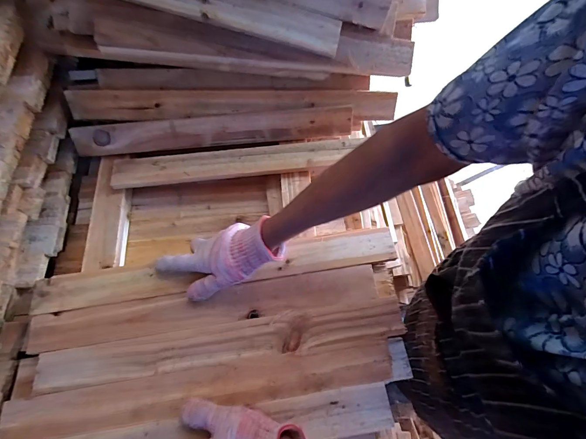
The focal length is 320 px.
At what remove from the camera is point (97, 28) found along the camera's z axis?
1.600 feet

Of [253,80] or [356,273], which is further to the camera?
[253,80]

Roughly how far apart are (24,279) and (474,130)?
0.622m

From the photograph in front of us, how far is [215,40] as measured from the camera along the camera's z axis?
0.500 metres

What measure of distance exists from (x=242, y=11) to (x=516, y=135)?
426 mm

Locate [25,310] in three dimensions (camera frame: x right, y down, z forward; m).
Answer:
(-0.412, 0.140, 0.492)

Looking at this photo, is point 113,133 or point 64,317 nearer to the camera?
point 64,317

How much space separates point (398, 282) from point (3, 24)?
984mm

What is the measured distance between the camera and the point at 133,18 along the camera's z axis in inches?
19.26

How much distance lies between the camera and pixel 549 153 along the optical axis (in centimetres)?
22.3

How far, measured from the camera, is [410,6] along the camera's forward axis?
0.568 m

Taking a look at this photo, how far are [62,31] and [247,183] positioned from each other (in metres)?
0.384

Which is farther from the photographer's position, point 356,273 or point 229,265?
point 356,273

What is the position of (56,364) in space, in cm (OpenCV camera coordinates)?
(-31.8, 19.5, 43.0)

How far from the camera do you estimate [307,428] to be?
392 mm

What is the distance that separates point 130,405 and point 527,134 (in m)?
0.514

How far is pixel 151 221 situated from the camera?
57.9 centimetres

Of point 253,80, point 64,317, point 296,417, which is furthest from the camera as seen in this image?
point 253,80

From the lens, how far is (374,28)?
1.653ft

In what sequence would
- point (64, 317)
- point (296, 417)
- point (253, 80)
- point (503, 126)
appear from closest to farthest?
1. point (503, 126)
2. point (296, 417)
3. point (64, 317)
4. point (253, 80)

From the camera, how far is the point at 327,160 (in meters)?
0.566

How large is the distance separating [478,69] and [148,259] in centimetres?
52.7

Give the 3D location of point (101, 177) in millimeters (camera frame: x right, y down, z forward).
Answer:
(-344, -76, 574)
